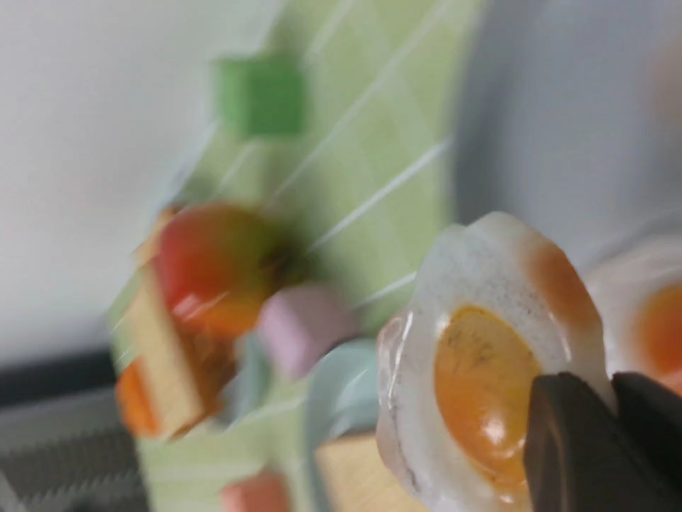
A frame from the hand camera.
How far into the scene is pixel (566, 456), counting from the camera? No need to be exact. 3 in
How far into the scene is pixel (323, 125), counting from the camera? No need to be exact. 11 in
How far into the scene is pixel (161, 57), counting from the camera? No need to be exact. 14 in
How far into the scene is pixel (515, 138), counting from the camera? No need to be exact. 7 in
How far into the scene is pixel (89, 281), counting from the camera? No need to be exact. 25 in
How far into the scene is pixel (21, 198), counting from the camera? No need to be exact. 18 in
